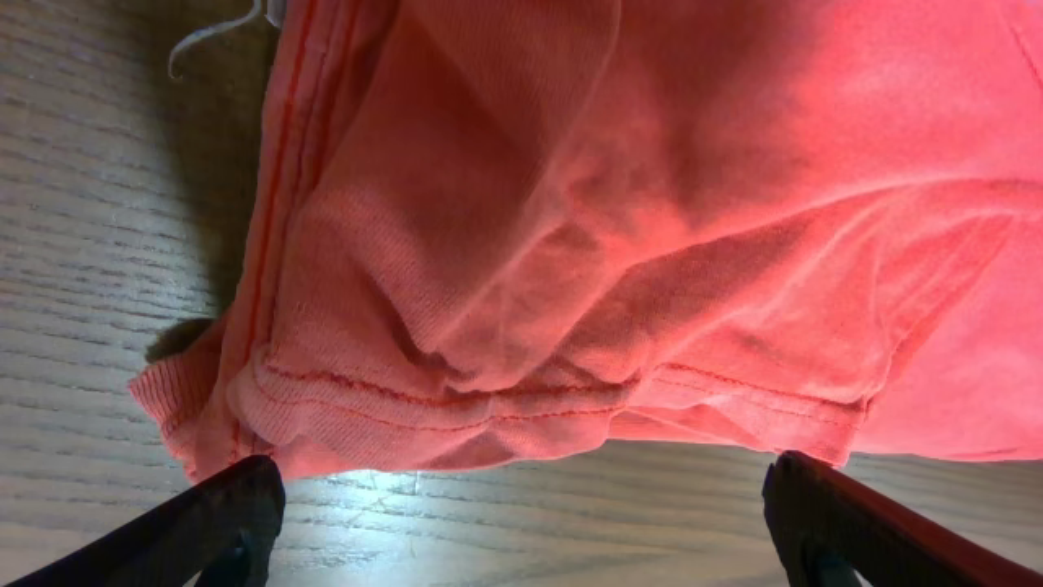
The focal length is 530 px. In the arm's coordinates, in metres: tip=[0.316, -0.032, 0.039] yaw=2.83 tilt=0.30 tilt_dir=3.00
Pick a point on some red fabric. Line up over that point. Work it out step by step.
Red fabric: pixel (654, 220)
Spot straight below the gripper: (488, 404)
Offset right in the picture ≈ 0.043 m
Offset up in the picture ≈ 0.037 m
Picture right, in the arm's axes = (cos(yaw), sin(yaw)) = (cos(2.83), sin(2.83)) = (-0.952, 0.307)
Picture up, in the arm's axes = (-sin(yaw), cos(yaw)) = (-0.307, -0.952)
Move = offset right * picture right + offset up * picture up = 0.043 * (-0.952, 0.307) + 0.037 * (-0.307, -0.952) = (-0.052, -0.022) m
Target = tip + move = (0.316, -0.032) + (-0.052, -0.022) = (0.264, -0.054) m
Distance to move = sqrt((-0.052)^2 + (-0.022)^2) = 0.056 m
Lined up to begin with (within 0.02 m)? 0.056 >= 0.02, so no
